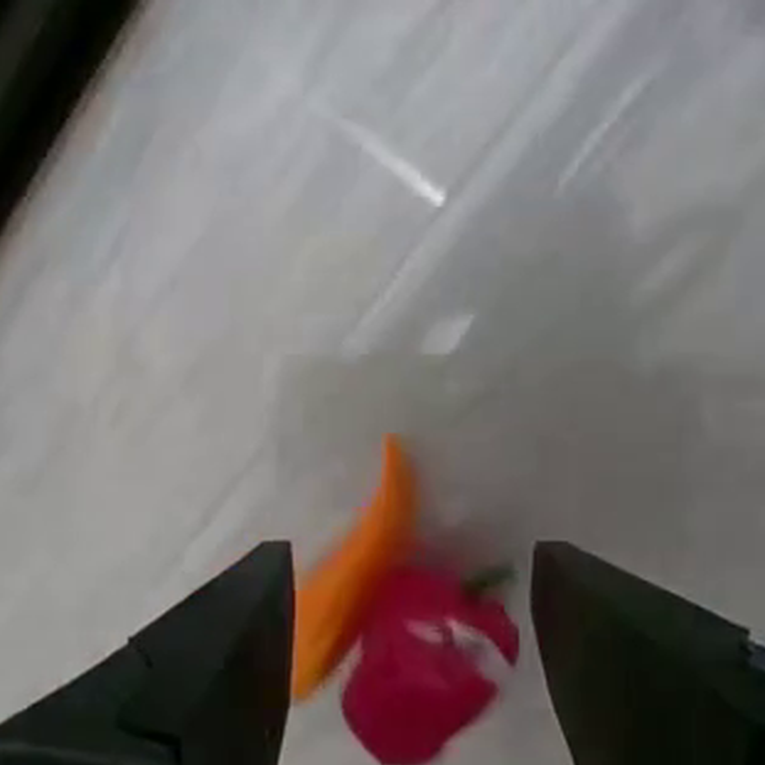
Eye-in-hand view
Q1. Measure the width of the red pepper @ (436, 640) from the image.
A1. 0.023 metres

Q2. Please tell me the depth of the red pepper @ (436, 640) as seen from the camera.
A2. 0.128 metres

